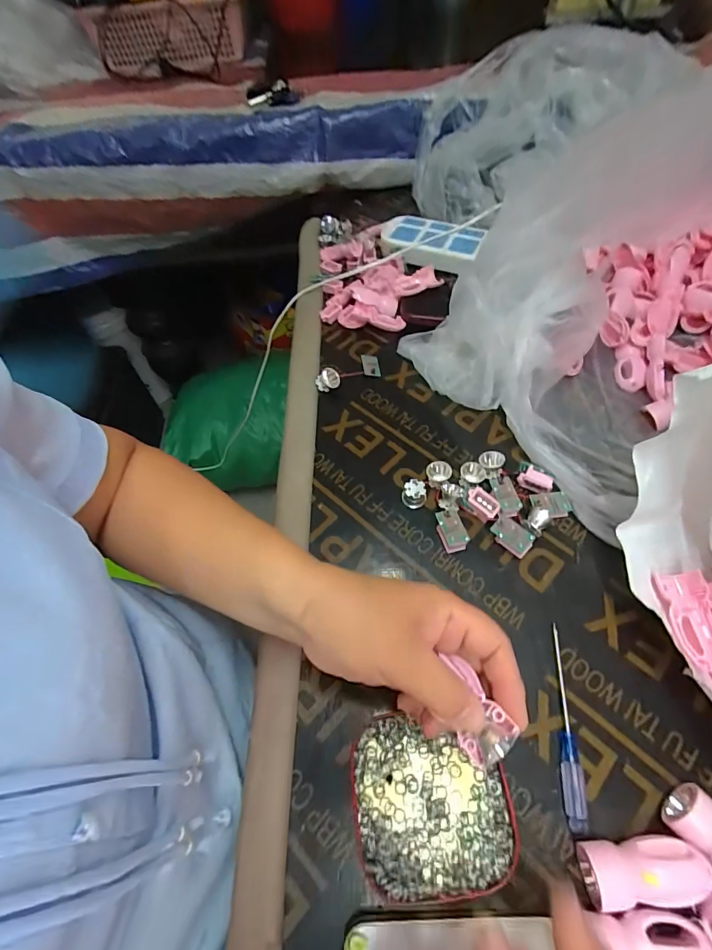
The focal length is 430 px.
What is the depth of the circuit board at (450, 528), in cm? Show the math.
Edge pixels: (444, 510), (459, 551)
Real size parallel to the image plane ≈ 3.8 cm
Size in pixels = √((459 - 444)² + (551 - 510)²) = 44 px
Distance from the camera = focal length · real size / size in pixels = 430 · 3.8 / 44 = 37.1 cm
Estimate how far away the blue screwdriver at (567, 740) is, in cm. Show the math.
Edge pixels: (555, 624), (576, 839)
Real size parallel to the image plane ≈ 15.0 cm
Size in pixels = √((576 - 555)² + (839 - 624)²) = 216 px
Distance from the camera = focal length · real size / size in pixels = 430 · 15.0 / 216 = 29.9 cm
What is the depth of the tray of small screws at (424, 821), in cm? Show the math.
Edge pixels: (400, 713), (400, 904)
Real size parallel to the image plane ≈ 12.5 cm
Size in pixels = 904 - 713 = 191 px
Distance from the camera = focal length · real size / size in pixels = 430 · 12.5 / 191 = 28.1 cm
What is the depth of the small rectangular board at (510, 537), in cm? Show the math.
Edge pixels: (494, 522), (529, 550)
Real size parallel to the image plane ≈ 3.9 cm
Size in pixels = √((529 - 494)² + (550 - 522)²) = 45 px
Distance from the camera = focal length · real size / size in pixels = 430 · 3.9 / 45 = 37.3 cm
